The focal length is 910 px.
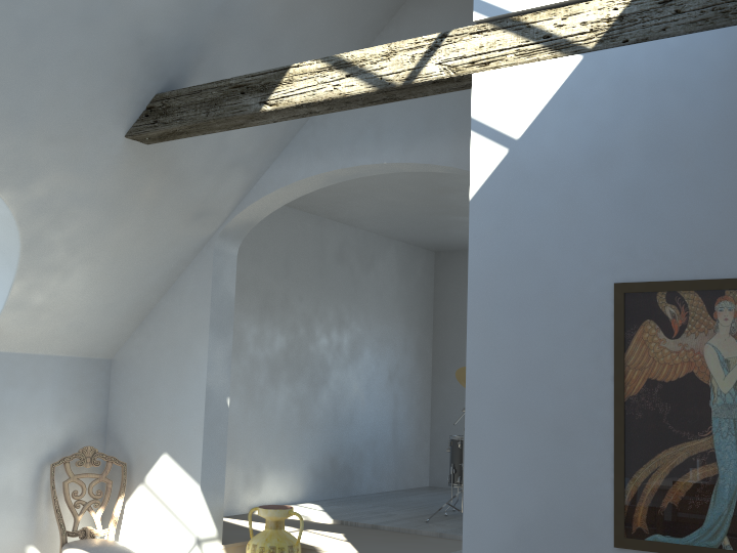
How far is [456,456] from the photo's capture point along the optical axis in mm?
8529

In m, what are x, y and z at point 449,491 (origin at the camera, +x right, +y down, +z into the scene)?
(0.96, 2.54, 10.75)

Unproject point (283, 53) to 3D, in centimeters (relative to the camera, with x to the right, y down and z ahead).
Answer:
(-54, -141, 574)

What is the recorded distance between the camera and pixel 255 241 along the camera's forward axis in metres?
8.66

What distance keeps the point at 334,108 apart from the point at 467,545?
7.60ft

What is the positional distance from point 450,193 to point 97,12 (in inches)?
164

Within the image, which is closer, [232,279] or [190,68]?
[190,68]

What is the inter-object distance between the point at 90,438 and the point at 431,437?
5.32 m

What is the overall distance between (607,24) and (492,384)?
162 centimetres

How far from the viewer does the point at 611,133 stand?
3799mm

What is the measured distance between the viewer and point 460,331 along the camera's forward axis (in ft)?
37.0

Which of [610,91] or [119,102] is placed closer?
[610,91]

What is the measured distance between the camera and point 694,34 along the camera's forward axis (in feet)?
12.0

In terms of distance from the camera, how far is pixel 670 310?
11.7ft

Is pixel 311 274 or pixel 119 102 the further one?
pixel 311 274

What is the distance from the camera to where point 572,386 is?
375 centimetres

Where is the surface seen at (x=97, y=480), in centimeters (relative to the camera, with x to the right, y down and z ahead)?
(-201, 152, 672)

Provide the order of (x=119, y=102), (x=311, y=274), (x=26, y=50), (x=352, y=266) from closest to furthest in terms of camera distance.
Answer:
(x=26, y=50)
(x=119, y=102)
(x=311, y=274)
(x=352, y=266)

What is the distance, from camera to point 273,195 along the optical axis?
650cm

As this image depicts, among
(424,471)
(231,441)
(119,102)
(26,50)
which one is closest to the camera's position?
(26,50)

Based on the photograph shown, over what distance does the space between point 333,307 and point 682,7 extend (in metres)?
6.36

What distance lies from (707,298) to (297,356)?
6030mm

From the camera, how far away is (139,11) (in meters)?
4.90
